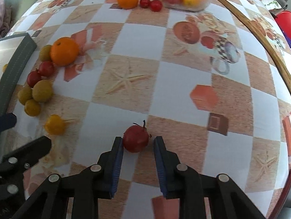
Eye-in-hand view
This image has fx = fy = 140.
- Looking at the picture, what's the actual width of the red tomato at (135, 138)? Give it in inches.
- Around 0.9 in.
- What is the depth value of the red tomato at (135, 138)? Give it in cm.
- Around 11.1 cm.
